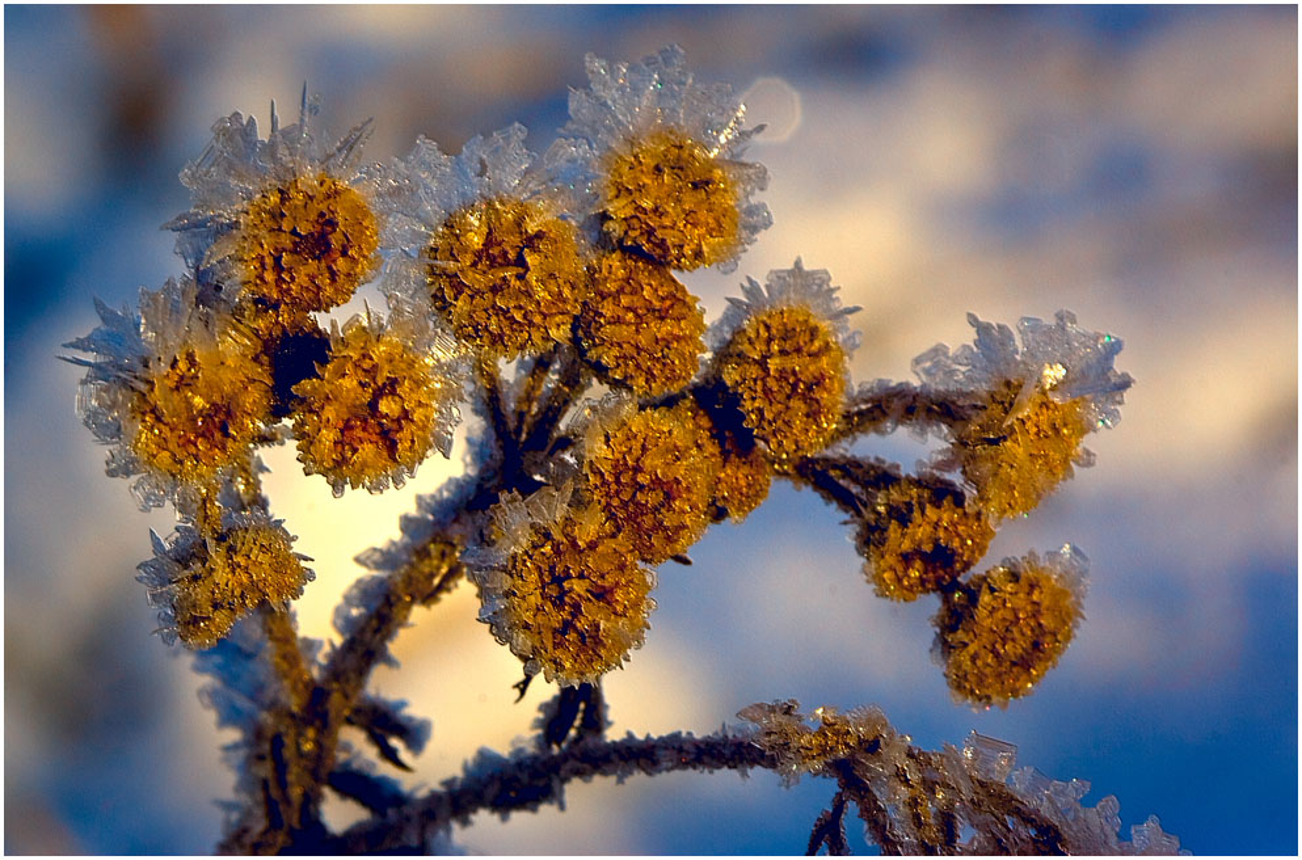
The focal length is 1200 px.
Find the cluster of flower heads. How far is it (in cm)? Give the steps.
Location: (597, 323)
Endpoints: (101, 307), (1077, 464)
Span in the image = √((1077 - 101)² + (464 - 307)²) = 989 px
True span ≈ 5.3 cm
Depth = focal length × true span / span in the image = 1200 × 5.3 / 989 = 6.4 cm
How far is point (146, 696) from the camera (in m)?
0.092
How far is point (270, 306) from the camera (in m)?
0.062
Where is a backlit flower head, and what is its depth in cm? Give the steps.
Location: (485, 244)
Endpoints: (417, 142), (553, 341)
Span in the image = √((553 - 417)² + (341 - 142)²) = 241 px
True span ≈ 1.3 cm
Depth = focal length × true span / span in the image = 1200 × 1.3 / 241 = 6.5 cm
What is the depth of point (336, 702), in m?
0.086
